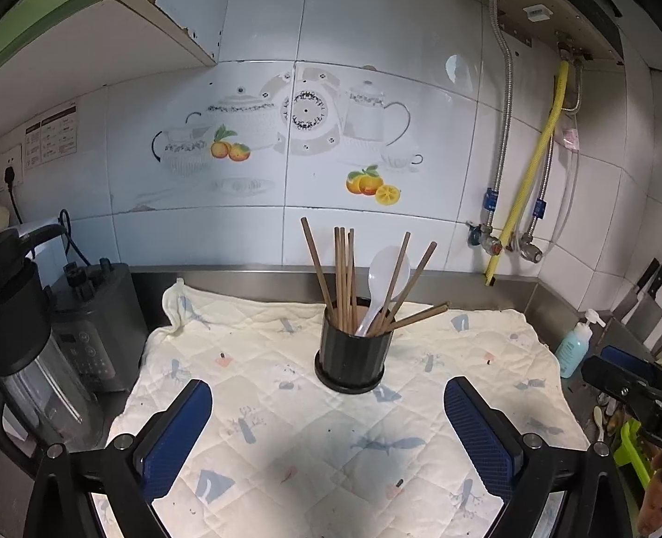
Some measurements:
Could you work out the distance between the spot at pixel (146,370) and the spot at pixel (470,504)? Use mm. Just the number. 516
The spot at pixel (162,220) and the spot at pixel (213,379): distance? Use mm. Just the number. 290
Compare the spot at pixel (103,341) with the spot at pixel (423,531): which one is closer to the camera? spot at pixel (423,531)
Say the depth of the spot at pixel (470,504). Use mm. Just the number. 232
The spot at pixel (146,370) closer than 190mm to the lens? nope
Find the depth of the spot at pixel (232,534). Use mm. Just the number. 188
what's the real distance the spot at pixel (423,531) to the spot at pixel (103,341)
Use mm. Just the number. 472
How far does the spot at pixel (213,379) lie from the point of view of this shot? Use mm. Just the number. 391
